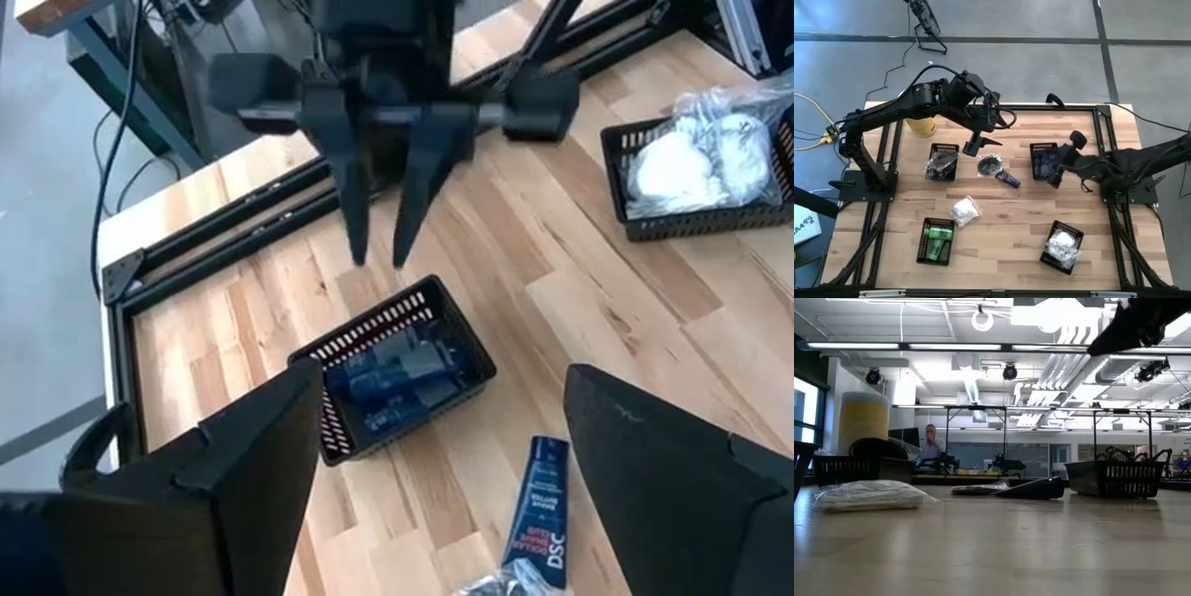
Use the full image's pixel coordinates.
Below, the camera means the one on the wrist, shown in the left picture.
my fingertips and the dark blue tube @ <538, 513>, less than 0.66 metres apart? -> yes
